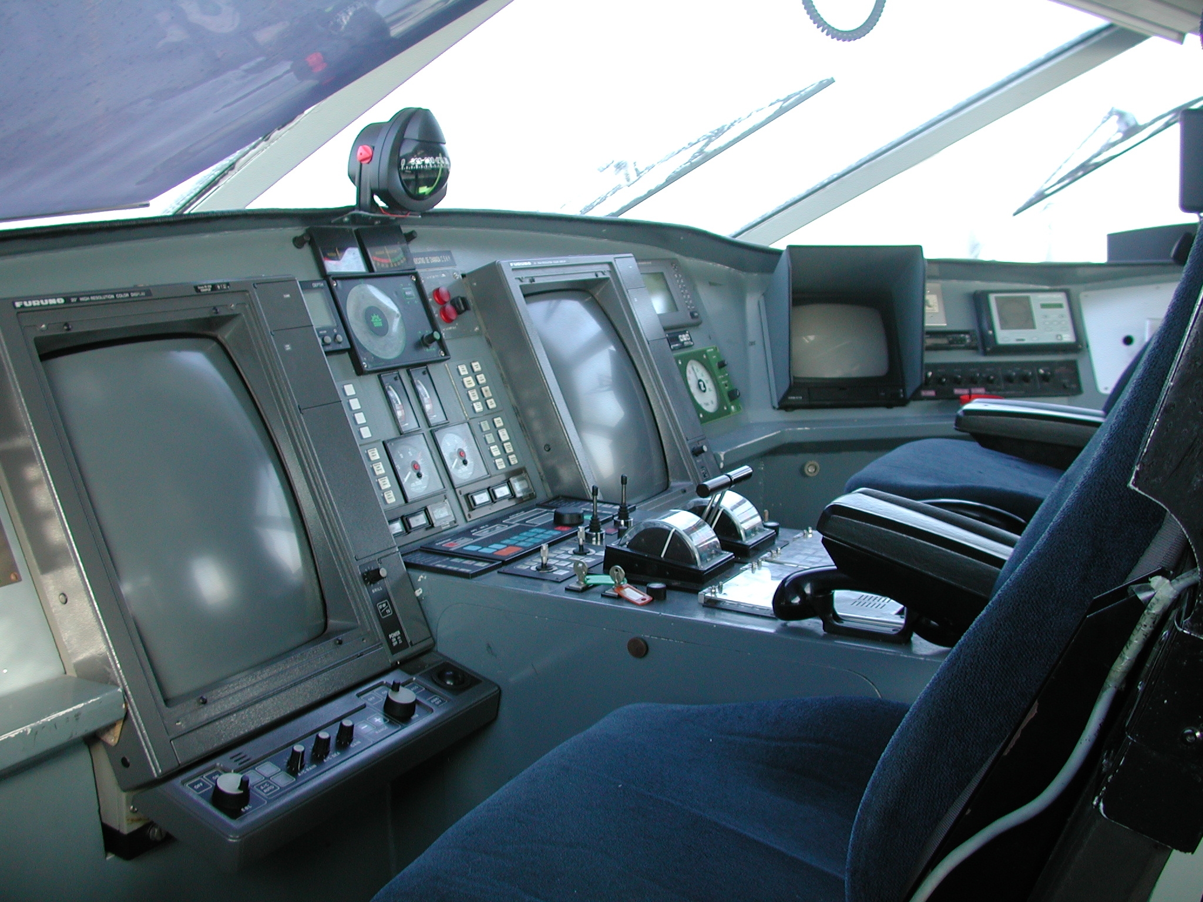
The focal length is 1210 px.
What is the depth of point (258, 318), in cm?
159.5
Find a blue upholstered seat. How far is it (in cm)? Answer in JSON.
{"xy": [971, 469], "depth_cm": 203.3}
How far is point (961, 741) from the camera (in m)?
0.856
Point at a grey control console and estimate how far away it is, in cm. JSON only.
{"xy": [320, 760], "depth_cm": 140.5}
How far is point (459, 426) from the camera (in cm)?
193.2
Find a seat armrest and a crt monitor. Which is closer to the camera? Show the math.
Seat armrest: at (917, 556), depth ≈ 125.3 cm
Crt monitor: at (189, 507), depth ≈ 147.4 cm
Compare the depths: 125.3 < 147.4
Answer: seat armrest
